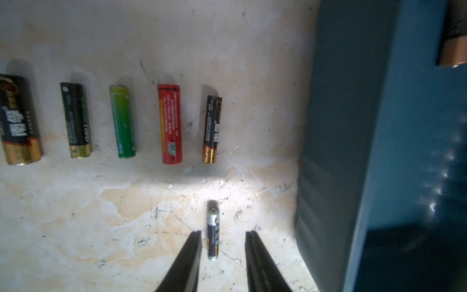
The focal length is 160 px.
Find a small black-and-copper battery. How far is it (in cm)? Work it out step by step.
Pixel: (214, 100)
Edges: (209, 163), (214, 96)
Span in pixels = √((214 − 209)² + (163 − 96)²) = 67 px
Actual span ≈ 4.2 cm
Depth = focal length × actual span ÷ span in pixels = 160 × 4.2 ÷ 67 = 10.0 cm
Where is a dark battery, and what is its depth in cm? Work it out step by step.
Pixel: (213, 211)
Edges: (213, 206), (213, 260)
Span in pixels = 260 − 206 = 54 px
Actual span ≈ 4.5 cm
Depth = focal length × actual span ÷ span in pixels = 160 × 4.5 ÷ 54 = 13.3 cm
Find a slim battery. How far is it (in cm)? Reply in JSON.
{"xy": [119, 90], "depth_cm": 9.7}
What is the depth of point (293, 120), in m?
0.122
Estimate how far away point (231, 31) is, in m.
0.104
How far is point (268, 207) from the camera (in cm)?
13.8
